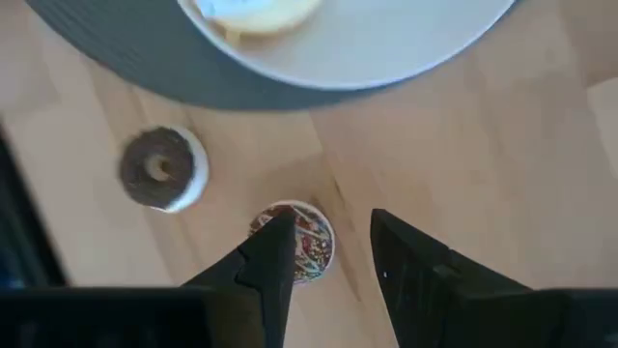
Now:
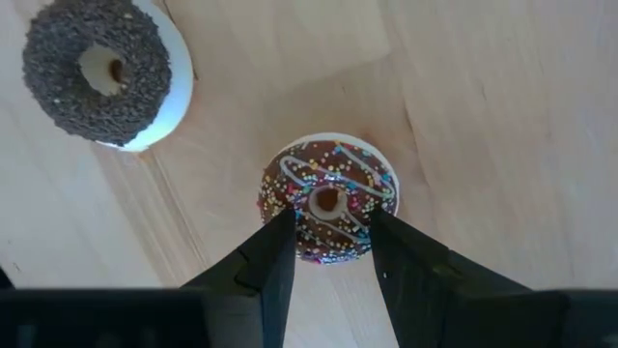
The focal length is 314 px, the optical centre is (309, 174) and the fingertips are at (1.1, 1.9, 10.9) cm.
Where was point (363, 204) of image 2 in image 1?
[310, 244]
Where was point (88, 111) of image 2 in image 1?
[149, 189]
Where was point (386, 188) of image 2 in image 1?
[323, 232]
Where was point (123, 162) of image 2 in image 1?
[164, 220]
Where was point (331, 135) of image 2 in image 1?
[288, 201]
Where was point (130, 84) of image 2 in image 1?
[172, 175]
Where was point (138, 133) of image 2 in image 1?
[174, 202]
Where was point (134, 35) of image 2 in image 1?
[178, 149]
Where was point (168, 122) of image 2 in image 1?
[192, 195]
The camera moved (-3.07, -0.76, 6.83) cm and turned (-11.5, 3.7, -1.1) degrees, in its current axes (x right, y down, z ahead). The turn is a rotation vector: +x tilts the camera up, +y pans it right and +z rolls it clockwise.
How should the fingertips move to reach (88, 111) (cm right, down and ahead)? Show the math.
Same point in image 1: (149, 189)
Lens distortion: small
Without the rotation = (149, 189) rotated by (11.5, -3.7, 1.1) degrees = (121, 122)
Disparity in x = 121 - 88 = 33 px
Pixels from centre = 121 - 309 = -188 px
Depth = (focal length * move right - pixels from centre * move ahead) / disparity = (314 * (-3.07) - (-188) * 6.83) / 33 = (-963.98 - (-1284.04)) / 33 = 320.06 / 33 = 9.7 cm
Right of the camera = (x - centre x) * depth / focal length = (88 - 309) * 9.7 / 314 = -6.8 cm
Down from the camera = (y - centre y) * depth / focal length = (111 - 174) * 9.7 / 314 = -1.9 cm
From the fingertips = (right, down, depth) - fingertips = (-6.8, -1.9, 9.7) - (1.1, 1.9, 10.9) = (-7.9, -3.8, -1.2) cm
Between the fingers? no
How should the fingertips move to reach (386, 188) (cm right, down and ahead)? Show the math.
Same point in image 1: (323, 232)
Lens distortion: small
Without the rotation = (323, 232) rotated by (11.5, -3.7, 1.1) degrees = (302, 168)
Disparity in x = 302 - 386 = -84 px
Pixels from centre = 302 - 309 = -7 px
Depth = (focal length * move right - pixels from centre * move ahead) / disparity = (314 * (-3.07) - (-7) * 6.83) / (-84) = (-963.98 - (-47.81)) / (-84) = -916.17 / (-84) = 10.9 cm
Right of the camera = (x - centre x) * depth / focal length = (386 - 309) * 10.9 / 314 = 2.7 cm
Down from the camera = (y - centre y) * depth / focal length = (188 - 174) * 10.9 / 314 = 0.5 cm
From the fingertips = (right, down, depth) - fingertips = (2.7, 0.5, 10.9) - (1.1, 1.9, 10.9) = (1.6, -1.4, 0.0) cm
Between the fingers? maybe
